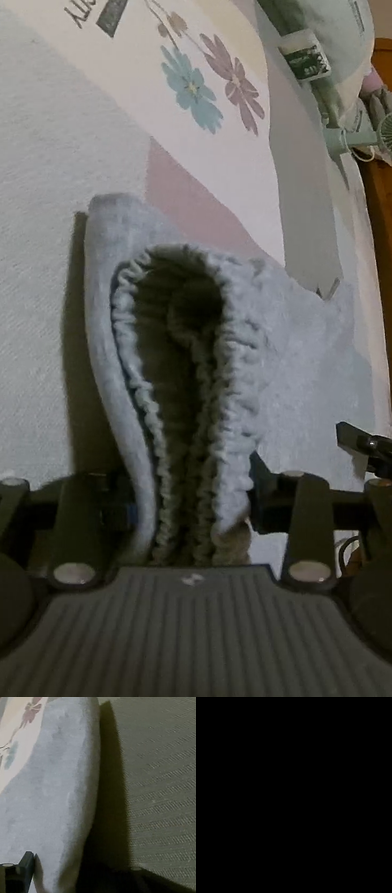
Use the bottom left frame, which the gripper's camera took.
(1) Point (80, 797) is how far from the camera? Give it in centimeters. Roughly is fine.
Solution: It's roughly 11 cm from the lens.
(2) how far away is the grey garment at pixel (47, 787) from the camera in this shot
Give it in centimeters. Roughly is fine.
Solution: Around 14 cm.
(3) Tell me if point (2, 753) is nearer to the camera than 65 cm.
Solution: yes
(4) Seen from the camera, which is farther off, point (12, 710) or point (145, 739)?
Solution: Point (12, 710) is the more distant one.
